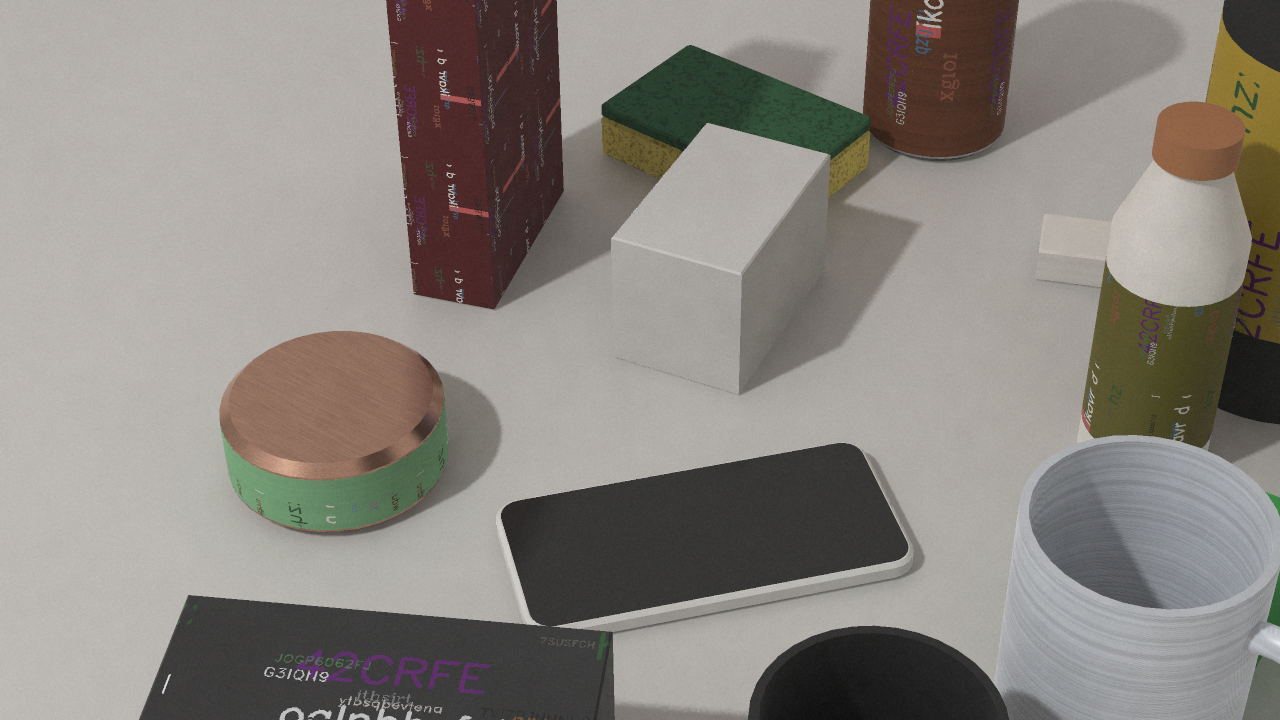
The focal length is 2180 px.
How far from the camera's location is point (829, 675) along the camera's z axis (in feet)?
2.150

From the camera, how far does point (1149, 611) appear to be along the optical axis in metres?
0.629

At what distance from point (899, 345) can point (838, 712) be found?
264 mm

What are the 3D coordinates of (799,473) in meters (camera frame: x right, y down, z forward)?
(0.061, 0.043, 0.830)

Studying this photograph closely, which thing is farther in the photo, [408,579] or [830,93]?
[830,93]

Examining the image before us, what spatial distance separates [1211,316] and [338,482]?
32.1 cm

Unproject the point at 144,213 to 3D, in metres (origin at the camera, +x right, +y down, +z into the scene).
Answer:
(-0.222, -0.066, 0.978)

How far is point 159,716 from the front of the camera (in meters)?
0.655

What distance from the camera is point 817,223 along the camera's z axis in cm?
91.1

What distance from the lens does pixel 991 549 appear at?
80.9 cm

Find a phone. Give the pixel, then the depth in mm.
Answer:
(702,540), 802 mm

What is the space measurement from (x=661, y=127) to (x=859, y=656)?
1.255 ft

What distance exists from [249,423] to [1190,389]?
13.70 inches

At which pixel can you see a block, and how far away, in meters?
(1073, 250), 0.923 meters

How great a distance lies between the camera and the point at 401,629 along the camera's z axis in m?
0.681

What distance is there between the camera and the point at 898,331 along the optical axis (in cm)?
90.9

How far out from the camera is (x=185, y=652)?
67.4cm

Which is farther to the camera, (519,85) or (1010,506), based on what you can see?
(519,85)

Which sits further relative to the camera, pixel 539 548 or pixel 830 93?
pixel 830 93
